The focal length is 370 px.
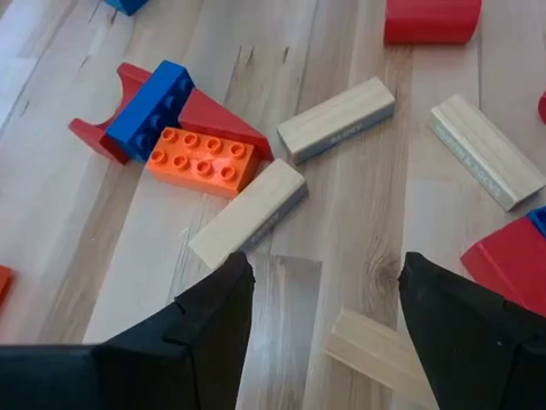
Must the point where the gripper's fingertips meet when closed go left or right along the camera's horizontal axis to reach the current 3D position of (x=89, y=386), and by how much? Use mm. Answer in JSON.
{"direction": "left", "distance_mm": 34}

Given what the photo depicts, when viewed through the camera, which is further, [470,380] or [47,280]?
[47,280]

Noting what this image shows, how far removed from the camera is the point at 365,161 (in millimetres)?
234

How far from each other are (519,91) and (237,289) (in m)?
0.248

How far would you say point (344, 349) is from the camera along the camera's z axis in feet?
0.607

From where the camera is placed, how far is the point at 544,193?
206 millimetres

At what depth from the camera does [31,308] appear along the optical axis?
0.232 meters

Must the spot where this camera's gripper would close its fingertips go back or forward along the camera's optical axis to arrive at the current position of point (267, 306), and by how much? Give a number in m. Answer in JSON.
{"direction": "forward", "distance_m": 0.099}

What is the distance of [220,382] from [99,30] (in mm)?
346

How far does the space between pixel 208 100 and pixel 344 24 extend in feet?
0.428

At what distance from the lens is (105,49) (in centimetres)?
31.7

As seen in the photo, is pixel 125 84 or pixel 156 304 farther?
pixel 125 84

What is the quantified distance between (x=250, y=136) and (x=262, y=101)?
56 millimetres

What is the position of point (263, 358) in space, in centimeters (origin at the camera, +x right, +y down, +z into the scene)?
(-0.5, 8.2, 19.7)

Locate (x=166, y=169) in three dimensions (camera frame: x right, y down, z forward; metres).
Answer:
(-0.066, -0.022, 0.234)

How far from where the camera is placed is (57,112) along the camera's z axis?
0.296 meters

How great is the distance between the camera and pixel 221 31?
303 millimetres

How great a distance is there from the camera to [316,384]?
188mm

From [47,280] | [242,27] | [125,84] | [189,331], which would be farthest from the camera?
[242,27]

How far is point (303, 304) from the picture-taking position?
8.08 inches

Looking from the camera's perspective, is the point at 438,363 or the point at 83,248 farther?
the point at 83,248

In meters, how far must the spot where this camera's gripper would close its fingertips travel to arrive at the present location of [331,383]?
0.107

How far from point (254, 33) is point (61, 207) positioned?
0.194 m

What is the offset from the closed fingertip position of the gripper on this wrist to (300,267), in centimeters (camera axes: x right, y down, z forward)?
(0.1, 1.6, 10.5)

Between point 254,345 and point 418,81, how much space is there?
0.668ft

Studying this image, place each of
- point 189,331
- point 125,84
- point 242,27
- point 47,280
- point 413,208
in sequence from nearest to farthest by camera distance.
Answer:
point 189,331
point 413,208
point 47,280
point 125,84
point 242,27

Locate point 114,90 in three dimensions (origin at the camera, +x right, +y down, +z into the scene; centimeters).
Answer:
(-12.4, -9.0, 29.5)
